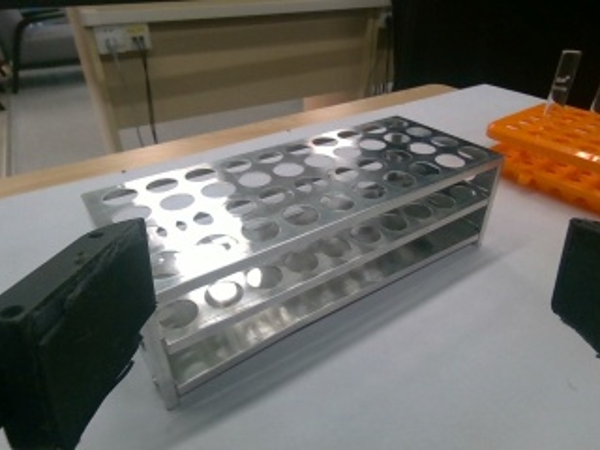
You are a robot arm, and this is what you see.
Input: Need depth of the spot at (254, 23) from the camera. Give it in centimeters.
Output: 158.7 cm
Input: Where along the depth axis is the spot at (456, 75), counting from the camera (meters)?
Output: 1.474 m
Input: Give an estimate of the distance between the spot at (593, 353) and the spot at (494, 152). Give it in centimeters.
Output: 13.4 cm
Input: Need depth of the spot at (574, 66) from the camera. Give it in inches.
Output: 13.7 in
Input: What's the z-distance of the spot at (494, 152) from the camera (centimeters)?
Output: 27.1 cm
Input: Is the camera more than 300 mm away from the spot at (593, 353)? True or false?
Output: false
